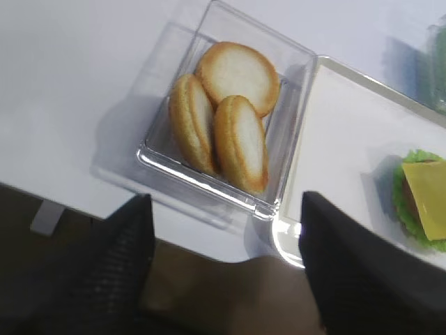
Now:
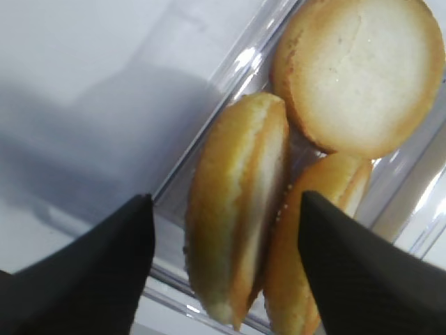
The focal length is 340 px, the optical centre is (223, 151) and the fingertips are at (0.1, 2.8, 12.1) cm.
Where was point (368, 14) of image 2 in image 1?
[230, 56]
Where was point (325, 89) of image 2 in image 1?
[222, 86]
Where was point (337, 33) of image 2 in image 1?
[218, 64]
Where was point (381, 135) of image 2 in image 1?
[259, 103]
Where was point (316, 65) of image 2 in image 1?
[213, 77]
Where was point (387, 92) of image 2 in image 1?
[253, 85]
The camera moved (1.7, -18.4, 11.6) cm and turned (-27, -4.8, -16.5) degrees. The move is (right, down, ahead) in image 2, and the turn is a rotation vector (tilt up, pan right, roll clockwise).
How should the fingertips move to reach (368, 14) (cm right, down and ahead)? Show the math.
Match in image 1: (230, 56)
Lens distortion: small
With the camera's turn undone = (230, 56) rotated by (27, 4.8, 16.5) degrees = (329, -148)
Shift in y = -148 − 14 = -162 px
Pixels from centre = -148 − 151 = -299 px
Depth = (focal length × move down − pixels from centre × move ahead) / shift = (340 × (-18.4) − (-299) × 11.6) / (-162) = (-6256 − (-3468.4)) / (-162) = -2787.6 / (-162) = 17.2 cm
Right of the camera = (x − centre x) × depth / focal length = (368 − 223) × 17.2 / 340 = 7.3 cm
Down from the camera = (y − centre y) × depth / focal length = (14 − 151) × 17.2 / 340 = -6.9 cm
Offset = (right, down, depth) − fingertips = (7.3, -6.9, 17.2) − (0.1, 2.8, 12.1) = (7.2, -9.7, 5.1) cm
Would closing now pinch that exact spot? no
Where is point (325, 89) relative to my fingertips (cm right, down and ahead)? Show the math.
Match in image 1: (222, 86)
Lens distortion: small
With the camera's turn undone = (222, 86) rotated by (27, 4.8, 16.5) degrees = (304, -103)
Shift in y = -103 − 89 = -192 px
Pixels from centre = -103 − 151 = -254 px
Depth = (focal length × move down − pixels from centre × move ahead) / shift = (340 × (-18.4) − (-254) × 11.6) / (-192) = (-6256 − (-2946.4)) / (-192) = -3309.6 / (-192) = 17.2 cm
Right of the camera = (x − centre x) × depth / focal length = (325 − 223) × 17.2 / 340 = 5.2 cm
Down from the camera = (y − centre y) × depth / focal length = (89 − 151) × 17.2 / 340 = -3.1 cm
Offset = (right, down, depth) − fingertips = (5.2, -3.1, 17.2) − (0.1, 2.8, 12.1) = (5.1, -5.9, 5.1) cm
Would closing now pinch that exact spot? no
